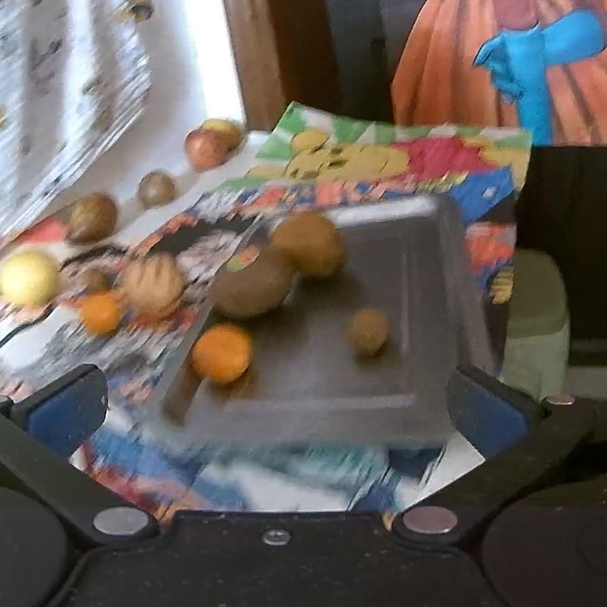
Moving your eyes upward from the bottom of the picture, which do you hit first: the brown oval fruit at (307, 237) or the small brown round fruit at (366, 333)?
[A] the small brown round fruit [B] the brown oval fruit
[A] the small brown round fruit
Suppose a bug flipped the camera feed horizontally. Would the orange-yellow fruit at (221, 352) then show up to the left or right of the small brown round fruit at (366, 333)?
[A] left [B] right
[B] right
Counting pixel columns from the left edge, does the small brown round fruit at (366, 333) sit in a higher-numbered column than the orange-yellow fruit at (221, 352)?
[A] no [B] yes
[B] yes
